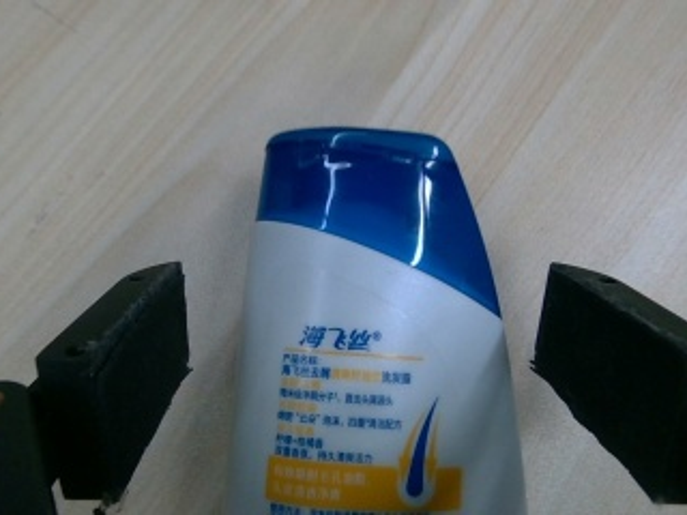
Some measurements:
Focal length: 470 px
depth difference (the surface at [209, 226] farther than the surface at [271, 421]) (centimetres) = 4.3
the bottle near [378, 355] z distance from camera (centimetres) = 8.5
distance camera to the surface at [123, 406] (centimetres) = 6.8
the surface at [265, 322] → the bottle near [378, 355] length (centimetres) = 2.2
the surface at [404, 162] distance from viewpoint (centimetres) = 9.3
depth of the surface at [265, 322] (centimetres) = 8.9
